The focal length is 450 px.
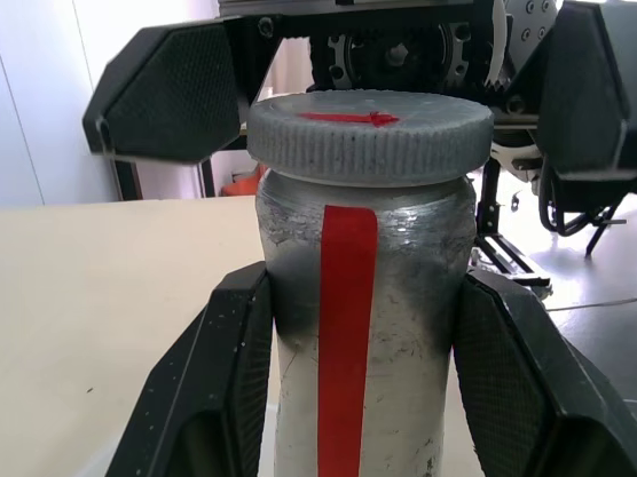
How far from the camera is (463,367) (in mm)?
89

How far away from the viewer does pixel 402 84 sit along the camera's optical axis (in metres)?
0.126

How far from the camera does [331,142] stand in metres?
0.069

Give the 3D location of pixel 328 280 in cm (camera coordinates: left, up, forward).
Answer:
(-0.2, -0.7, 7.8)

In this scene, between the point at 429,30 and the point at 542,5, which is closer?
the point at 429,30

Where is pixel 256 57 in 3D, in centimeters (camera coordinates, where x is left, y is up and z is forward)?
(1.6, 4.7, 11.8)

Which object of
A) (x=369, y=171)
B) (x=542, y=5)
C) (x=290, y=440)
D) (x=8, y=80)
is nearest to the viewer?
(x=369, y=171)

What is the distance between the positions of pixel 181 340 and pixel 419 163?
0.047 metres

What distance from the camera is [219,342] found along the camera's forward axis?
7.0cm

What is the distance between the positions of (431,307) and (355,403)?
0.078 ft

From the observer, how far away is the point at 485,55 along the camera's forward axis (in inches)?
4.87

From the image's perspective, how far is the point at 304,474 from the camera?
9.7 centimetres

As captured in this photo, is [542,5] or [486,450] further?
[542,5]

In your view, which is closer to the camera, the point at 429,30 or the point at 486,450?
the point at 486,450

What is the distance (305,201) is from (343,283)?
0.60 inches

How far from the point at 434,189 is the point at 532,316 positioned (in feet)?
0.085

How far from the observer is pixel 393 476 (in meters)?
0.093

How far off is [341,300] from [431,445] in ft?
0.148

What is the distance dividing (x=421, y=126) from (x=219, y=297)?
0.045 metres

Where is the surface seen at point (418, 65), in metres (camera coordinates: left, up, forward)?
(-0.028, 0.049, 0.127)

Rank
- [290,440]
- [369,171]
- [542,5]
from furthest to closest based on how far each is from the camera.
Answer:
[542,5], [290,440], [369,171]

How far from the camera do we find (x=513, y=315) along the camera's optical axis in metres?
0.072

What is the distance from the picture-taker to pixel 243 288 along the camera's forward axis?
84 mm
